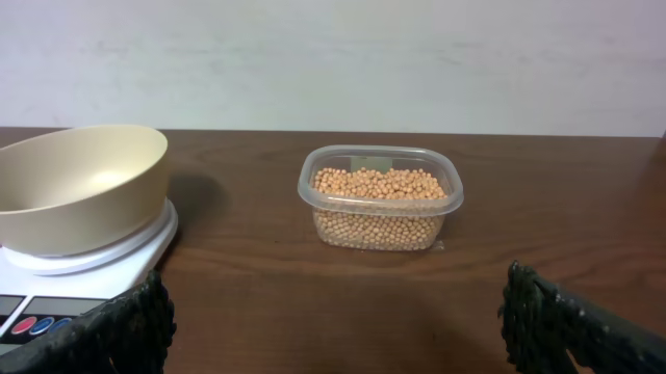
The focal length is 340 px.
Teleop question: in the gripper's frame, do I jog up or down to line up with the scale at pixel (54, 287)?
down
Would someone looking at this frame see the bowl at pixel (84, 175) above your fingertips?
yes
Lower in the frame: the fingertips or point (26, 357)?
point (26, 357)
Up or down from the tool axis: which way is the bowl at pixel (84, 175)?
down
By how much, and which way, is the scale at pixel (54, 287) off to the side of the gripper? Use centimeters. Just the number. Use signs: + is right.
-23.4
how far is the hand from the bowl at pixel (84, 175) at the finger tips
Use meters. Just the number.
0.392
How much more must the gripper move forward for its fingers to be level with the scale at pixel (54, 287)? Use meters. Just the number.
0.148
